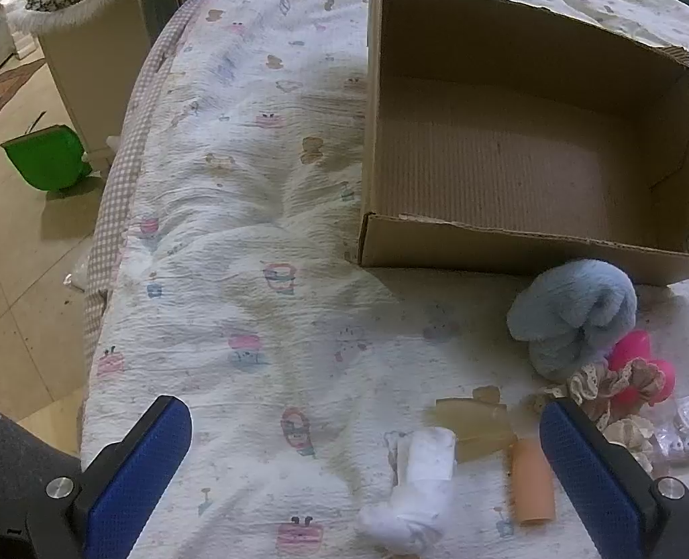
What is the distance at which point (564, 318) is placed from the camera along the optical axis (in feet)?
0.674

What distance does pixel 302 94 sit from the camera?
0.370 meters

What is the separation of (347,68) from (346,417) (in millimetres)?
369

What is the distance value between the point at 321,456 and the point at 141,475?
0.148 meters

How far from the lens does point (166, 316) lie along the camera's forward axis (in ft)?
0.792

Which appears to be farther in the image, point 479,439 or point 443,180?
point 443,180

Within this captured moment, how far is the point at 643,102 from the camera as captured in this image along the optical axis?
29.4 cm

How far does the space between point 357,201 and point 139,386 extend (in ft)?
0.656

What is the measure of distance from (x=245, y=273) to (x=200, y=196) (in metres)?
0.085

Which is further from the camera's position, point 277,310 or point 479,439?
point 277,310

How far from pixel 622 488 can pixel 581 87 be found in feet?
1.187

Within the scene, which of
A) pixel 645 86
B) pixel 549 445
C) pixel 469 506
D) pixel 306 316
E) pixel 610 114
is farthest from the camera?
pixel 610 114

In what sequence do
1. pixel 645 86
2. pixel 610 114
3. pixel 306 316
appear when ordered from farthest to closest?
pixel 610 114 > pixel 645 86 > pixel 306 316

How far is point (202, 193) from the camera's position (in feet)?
0.990

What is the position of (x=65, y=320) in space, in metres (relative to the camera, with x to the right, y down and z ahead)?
(-0.651, 0.094, 0.800)

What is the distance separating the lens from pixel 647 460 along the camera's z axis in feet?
0.627

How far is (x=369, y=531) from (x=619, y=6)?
1290 mm

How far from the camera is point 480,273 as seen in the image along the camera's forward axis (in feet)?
0.891

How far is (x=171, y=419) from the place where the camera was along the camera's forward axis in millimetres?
96

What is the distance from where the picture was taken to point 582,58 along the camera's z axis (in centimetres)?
26.6

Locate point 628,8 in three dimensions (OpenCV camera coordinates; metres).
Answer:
(0.778, -0.759, 0.755)

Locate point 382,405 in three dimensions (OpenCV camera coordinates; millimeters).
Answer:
(21, 71, 225)

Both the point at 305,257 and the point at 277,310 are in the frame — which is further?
the point at 305,257
